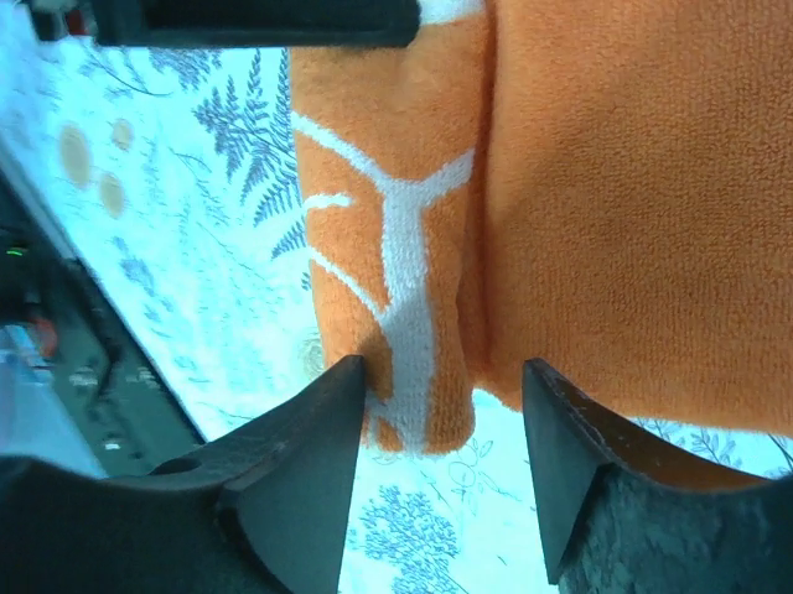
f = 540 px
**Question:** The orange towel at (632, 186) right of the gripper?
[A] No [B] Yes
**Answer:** B

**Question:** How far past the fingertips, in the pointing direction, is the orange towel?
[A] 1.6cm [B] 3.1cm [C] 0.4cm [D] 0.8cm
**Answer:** B

